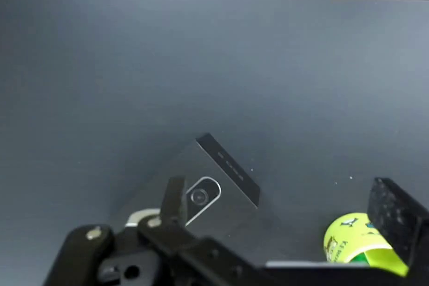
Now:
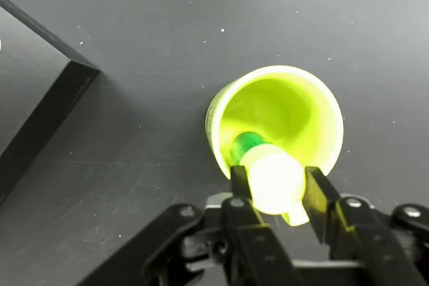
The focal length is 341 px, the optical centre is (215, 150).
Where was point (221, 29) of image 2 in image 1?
[350, 174]
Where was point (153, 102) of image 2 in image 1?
[291, 213]
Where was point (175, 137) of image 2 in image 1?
[301, 238]
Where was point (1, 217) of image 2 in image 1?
hidden
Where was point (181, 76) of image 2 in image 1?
[314, 200]
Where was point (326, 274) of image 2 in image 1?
on the gripper
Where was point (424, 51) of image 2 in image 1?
out of view
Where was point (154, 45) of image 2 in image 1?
[299, 177]
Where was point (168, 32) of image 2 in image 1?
[311, 171]
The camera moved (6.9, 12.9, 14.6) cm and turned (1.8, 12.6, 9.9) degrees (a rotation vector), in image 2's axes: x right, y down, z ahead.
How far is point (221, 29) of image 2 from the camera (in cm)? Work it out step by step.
In image 1: (350, 174)
Lens distortion: small
Corrected for the turn = (350, 174) rotated by (-1.8, -12.6, -9.9) degrees = (272, 167)
Shift in y = 167 - 29 = 138 px
Pixels from centre = 167 - 150 = 17 px
Depth = (focal length * move down - pixels from centre * move ahead) / shift = (341 * 12.9 - 17 * 14.6) / 138 = (4398.9 - 248.2) / 138 = 4150.7 / 138 = 30.1 cm
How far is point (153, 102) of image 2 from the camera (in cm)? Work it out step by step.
In image 1: (291, 213)
Lens distortion: small
Corrected for the turn = (291, 213) rotated by (-1.8, -12.6, -9.9) degrees = (226, 215)
Shift in y = 215 - 102 = 113 px
Pixels from centre = 215 - 150 = 65 px
Depth = (focal length * move down - pixels from centre * move ahead) / shift = (341 * 12.9 - 65 * 14.6) / 113 = (4398.9 - 949) / 113 = 3449.9 / 113 = 30.5 cm
